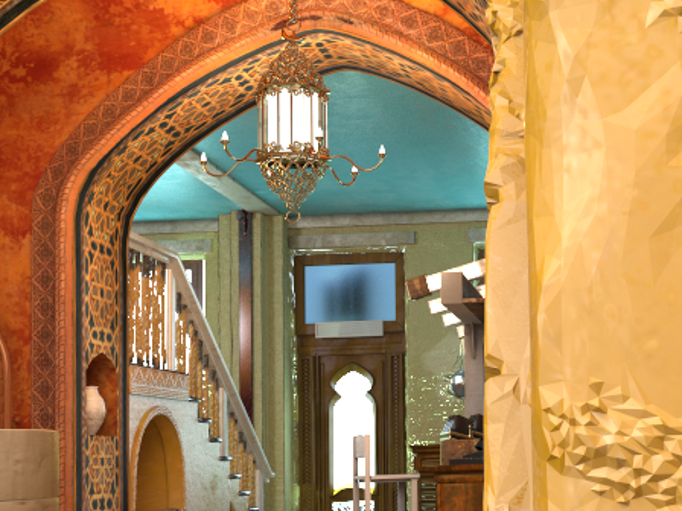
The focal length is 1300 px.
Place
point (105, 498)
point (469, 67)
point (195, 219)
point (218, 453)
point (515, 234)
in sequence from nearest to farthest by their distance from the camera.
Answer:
1. point (515, 234)
2. point (469, 67)
3. point (105, 498)
4. point (218, 453)
5. point (195, 219)

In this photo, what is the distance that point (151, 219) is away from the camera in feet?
60.4

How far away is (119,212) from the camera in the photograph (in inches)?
443

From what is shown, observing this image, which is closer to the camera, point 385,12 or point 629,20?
point 629,20

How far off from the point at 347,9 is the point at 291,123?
1511 millimetres

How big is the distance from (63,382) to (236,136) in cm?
441

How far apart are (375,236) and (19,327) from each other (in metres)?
8.06

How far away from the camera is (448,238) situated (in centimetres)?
1771

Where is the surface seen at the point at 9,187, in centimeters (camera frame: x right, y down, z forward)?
(-244, -47, 1053)

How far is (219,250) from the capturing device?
59.0 ft

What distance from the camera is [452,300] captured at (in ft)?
34.7

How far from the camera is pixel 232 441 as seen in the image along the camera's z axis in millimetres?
14461

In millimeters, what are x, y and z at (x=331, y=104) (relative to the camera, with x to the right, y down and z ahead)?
(-89, -1401, 12617)

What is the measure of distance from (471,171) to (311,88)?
6533 mm

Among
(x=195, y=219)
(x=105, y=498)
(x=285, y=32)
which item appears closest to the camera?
(x=285, y=32)

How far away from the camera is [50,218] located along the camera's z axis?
10.4m

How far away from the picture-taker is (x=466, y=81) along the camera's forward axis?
32.3ft

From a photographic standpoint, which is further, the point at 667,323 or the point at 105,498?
the point at 105,498

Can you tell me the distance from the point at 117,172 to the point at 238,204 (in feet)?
20.6

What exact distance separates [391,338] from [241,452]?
3757 mm

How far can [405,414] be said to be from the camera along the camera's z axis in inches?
695

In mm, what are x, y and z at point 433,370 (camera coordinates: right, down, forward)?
(1245, 1539, 17482)

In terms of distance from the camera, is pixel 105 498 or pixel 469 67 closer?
pixel 469 67
